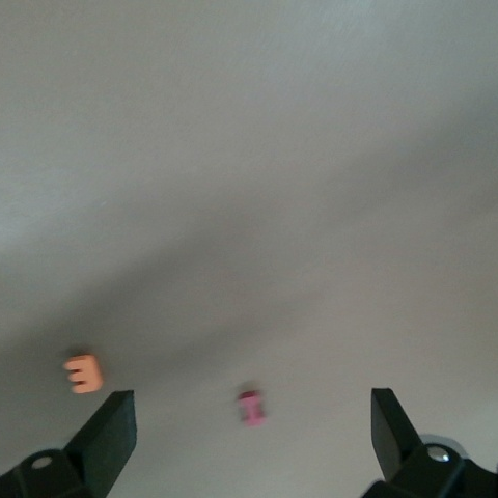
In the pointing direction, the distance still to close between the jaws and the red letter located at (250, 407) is 18 centimetres.
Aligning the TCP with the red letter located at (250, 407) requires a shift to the left.
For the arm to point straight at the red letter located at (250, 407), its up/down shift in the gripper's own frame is 10 centimetres down.
